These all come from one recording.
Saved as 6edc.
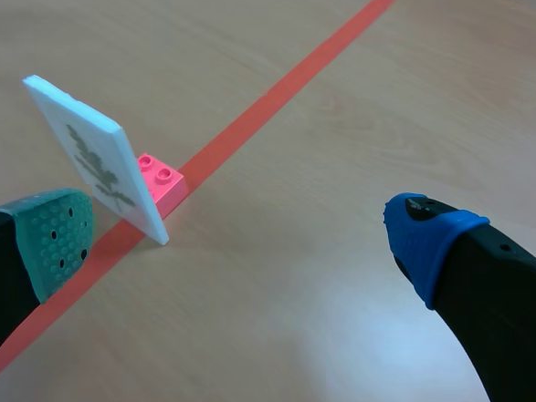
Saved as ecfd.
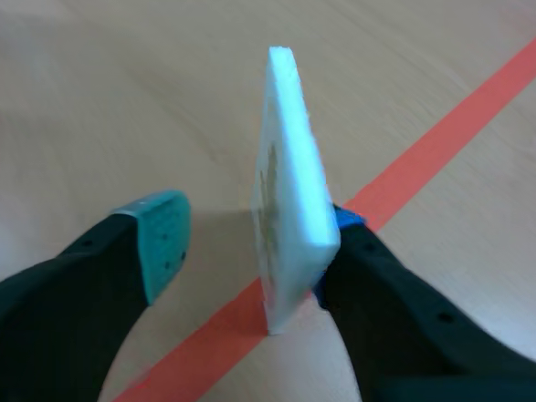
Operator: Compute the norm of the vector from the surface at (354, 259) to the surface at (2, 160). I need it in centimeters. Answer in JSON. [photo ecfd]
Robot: {"answer_cm": 18.7}
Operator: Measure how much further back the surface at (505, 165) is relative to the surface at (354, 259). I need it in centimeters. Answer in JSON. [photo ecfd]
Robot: {"answer_cm": 13.1}
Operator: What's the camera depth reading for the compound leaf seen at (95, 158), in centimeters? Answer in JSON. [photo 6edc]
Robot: {"answer_cm": 16.9}
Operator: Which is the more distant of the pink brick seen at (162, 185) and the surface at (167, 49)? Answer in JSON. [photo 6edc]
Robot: {"answer": "surface at (167, 49)"}
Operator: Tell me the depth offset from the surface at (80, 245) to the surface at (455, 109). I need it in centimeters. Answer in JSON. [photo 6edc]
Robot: {"answer_cm": 18.0}
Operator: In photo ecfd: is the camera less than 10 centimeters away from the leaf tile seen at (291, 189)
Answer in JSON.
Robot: {"answer": true}
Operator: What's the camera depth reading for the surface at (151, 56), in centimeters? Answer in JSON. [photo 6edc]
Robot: {"answer_cm": 30.6}
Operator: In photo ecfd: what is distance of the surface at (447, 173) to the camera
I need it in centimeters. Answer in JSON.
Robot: {"answer_cm": 19.6}
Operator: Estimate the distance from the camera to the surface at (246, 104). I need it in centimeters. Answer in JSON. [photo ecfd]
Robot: {"answer_cm": 20.9}
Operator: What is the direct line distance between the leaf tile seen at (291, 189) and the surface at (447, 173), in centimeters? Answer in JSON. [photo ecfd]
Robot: {"answer_cm": 16.4}
